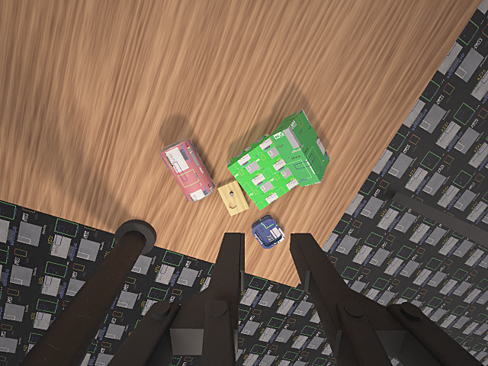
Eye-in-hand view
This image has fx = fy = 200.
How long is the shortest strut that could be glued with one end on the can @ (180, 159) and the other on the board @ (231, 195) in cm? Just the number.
1.1

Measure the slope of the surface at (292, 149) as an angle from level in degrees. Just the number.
44

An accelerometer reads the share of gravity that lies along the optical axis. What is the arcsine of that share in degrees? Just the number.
70

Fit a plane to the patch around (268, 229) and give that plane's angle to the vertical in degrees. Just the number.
90

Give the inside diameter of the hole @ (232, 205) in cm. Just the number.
1.9

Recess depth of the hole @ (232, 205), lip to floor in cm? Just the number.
0.6

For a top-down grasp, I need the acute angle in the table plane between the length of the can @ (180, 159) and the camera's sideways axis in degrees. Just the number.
66

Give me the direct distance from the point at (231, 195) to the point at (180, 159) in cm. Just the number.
14.2

